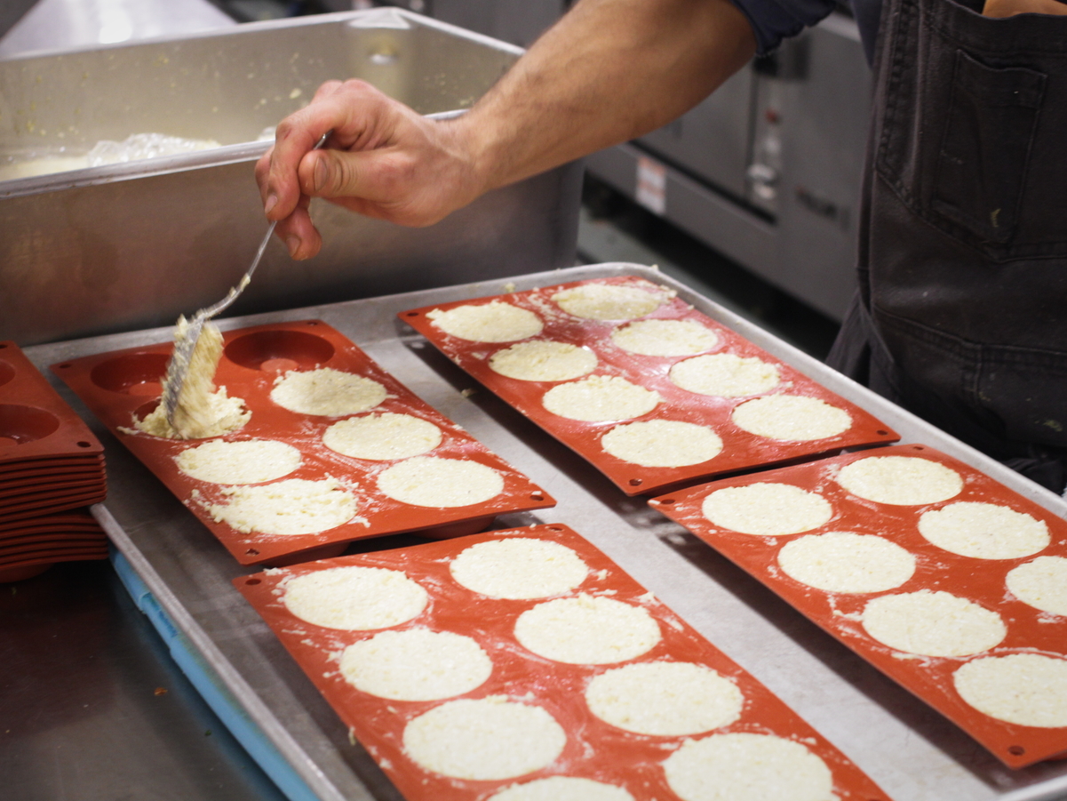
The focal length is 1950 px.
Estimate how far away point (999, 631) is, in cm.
88.2
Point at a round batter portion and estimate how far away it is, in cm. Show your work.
Position in the image: (484, 739)
Endpoints: (403, 740), (566, 739)
Size in pixels = sqrt((566 - 403)^2 + (740 - 739)^2) = 163 px
Physical size ≈ 6.8 cm
Distance from the camera = focal length * physical size / size in pixels = 1950 * 6.8 / 163 = 81.3 cm
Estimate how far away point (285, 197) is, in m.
1.04
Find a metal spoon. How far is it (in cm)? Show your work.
Position in the image: (203, 317)
Endpoints: (161, 400), (329, 131)
Size in pixels = sqrt((329 - 161)^2 + (400 - 131)^2) = 317 px
Physical size ≈ 16.6 cm
Distance from the camera = focal length * physical size / size in pixels = 1950 * 16.6 / 317 = 102.1 cm
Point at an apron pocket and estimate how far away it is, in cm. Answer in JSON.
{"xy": [1033, 127], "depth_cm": 100.3}
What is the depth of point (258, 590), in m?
0.88
